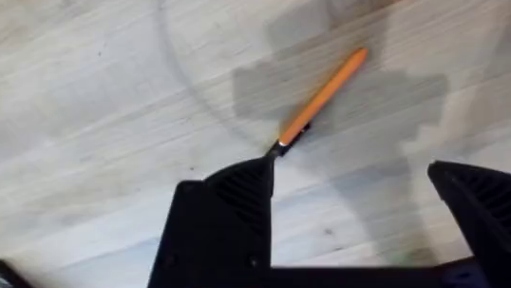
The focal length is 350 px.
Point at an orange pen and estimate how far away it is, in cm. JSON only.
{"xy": [297, 126], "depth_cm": 31.1}
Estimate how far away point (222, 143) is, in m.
0.332
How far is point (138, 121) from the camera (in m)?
0.329
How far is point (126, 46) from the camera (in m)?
0.301
